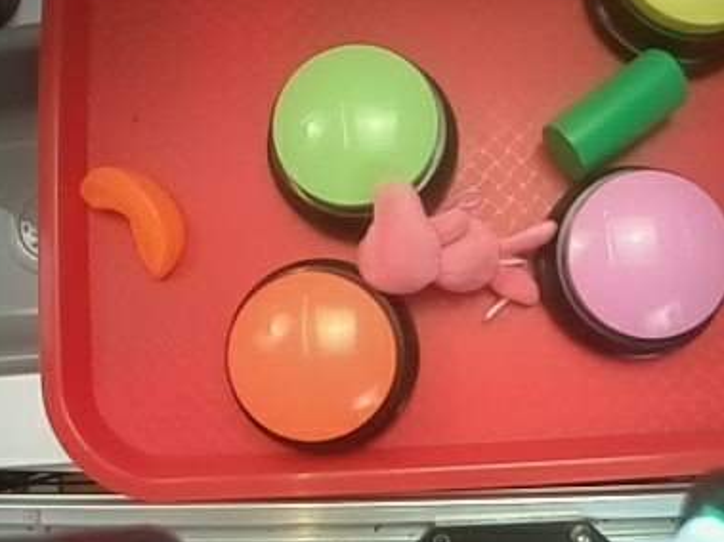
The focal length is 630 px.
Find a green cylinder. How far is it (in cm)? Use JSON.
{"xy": [598, 126], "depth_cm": 26.6}
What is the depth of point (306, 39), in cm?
30.0
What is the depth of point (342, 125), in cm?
26.0
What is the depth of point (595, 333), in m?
0.270
